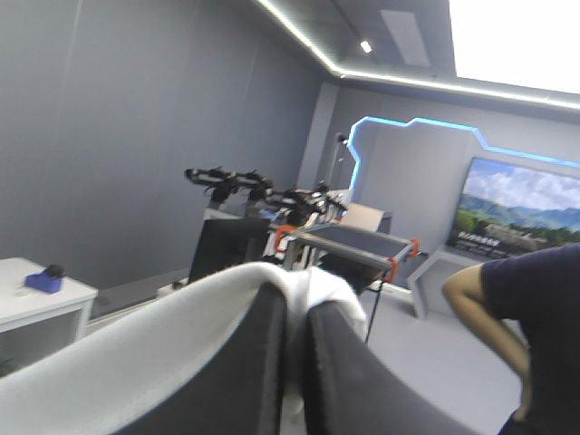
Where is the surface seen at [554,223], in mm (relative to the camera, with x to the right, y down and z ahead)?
(2937, 299, 5011)

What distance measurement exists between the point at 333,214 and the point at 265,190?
0.571 metres

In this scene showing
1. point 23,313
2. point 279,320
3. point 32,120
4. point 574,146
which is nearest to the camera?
point 279,320

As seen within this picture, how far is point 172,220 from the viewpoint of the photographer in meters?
3.769

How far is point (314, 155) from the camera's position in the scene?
19.719ft

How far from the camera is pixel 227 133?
412.6 centimetres

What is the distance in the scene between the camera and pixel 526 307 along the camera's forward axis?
98.1cm

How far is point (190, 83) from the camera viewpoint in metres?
3.430

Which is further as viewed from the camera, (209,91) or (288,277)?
(209,91)

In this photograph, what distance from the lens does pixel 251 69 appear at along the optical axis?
416.2cm

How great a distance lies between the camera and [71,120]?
257.4cm

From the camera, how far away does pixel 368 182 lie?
19.256 feet

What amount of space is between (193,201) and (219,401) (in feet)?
13.062

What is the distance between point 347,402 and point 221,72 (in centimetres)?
388.2

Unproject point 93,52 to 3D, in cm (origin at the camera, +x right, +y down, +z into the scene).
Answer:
(-111.1, -82.2, 257.1)

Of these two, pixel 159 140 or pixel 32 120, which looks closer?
pixel 32 120

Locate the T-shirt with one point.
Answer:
(137,363)

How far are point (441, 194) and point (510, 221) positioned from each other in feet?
2.693
